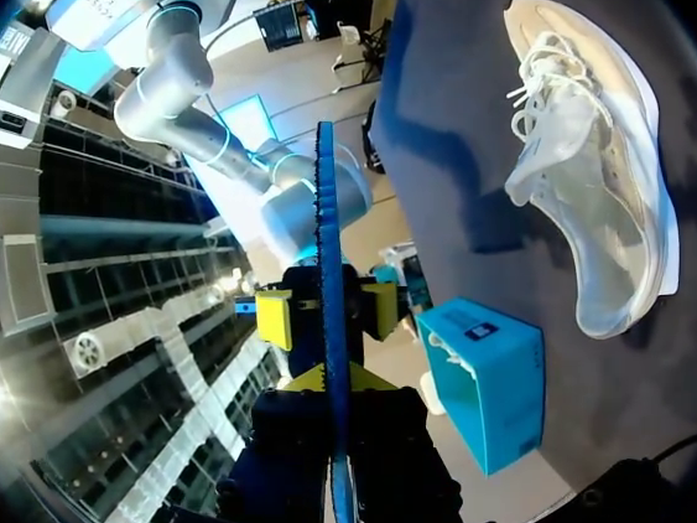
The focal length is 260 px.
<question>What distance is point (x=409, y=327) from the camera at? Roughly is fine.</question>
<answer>216 cm</answer>
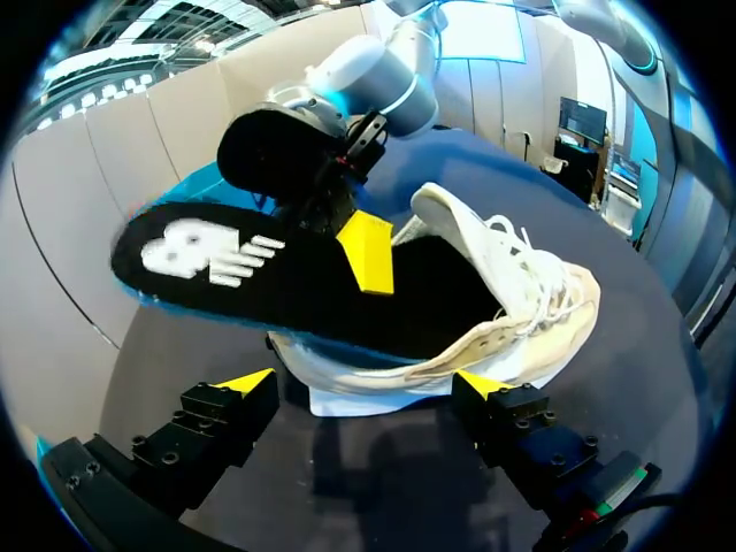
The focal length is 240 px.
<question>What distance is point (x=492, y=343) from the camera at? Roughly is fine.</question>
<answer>12 cm</answer>
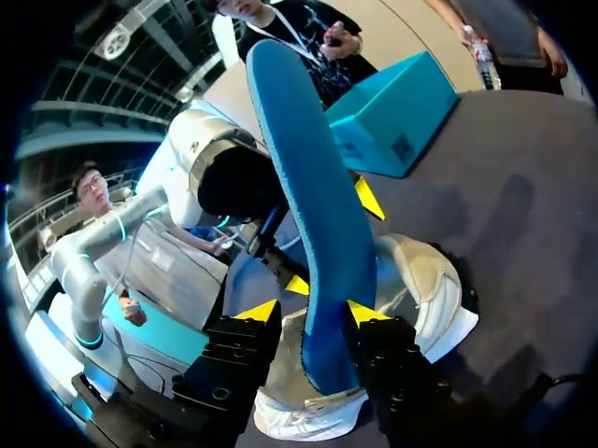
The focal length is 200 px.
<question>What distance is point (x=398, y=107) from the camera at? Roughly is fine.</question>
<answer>27 cm</answer>
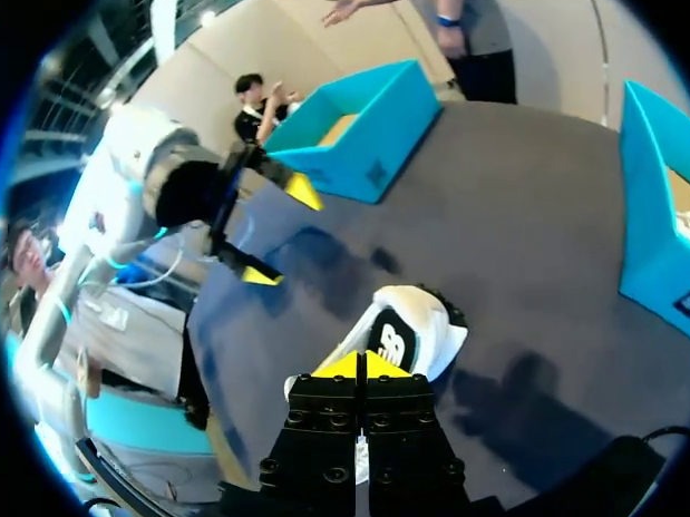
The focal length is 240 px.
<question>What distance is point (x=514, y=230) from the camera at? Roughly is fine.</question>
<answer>25 cm</answer>
